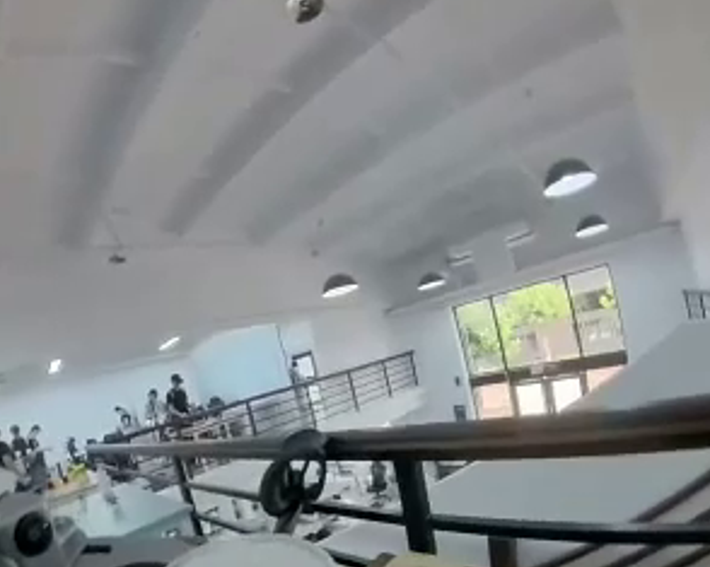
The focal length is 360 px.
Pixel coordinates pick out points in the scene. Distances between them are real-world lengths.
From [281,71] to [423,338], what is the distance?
188.67 inches

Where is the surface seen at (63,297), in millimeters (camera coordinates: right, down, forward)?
(-3478, -35, 3619)

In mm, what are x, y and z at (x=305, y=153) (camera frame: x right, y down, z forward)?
(-519, -1518, 4339)

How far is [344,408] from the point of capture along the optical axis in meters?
5.585

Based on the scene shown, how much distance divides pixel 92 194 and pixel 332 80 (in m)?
2.570

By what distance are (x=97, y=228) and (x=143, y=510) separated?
375.9 centimetres

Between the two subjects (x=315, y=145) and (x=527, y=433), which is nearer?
(x=527, y=433)

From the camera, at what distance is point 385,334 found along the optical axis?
20.879 ft

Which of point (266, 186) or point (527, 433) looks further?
point (266, 186)

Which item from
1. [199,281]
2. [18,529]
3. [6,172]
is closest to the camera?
[18,529]

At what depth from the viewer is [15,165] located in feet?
7.787

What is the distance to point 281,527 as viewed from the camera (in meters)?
0.616

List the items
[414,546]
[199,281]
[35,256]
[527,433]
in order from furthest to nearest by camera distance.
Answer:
[199,281], [35,256], [414,546], [527,433]

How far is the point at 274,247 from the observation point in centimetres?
585.0

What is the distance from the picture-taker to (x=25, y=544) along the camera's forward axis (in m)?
0.073

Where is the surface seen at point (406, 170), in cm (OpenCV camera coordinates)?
(69.4, -148.2, 506.7)

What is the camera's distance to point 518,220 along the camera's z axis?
21.498 ft

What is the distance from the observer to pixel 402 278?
711.3 centimetres

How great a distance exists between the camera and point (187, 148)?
11.746 ft

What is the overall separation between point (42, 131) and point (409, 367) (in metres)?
5.962

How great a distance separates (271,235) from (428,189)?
2364 mm

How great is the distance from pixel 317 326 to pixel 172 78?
4062 mm

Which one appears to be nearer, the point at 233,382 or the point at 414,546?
the point at 414,546
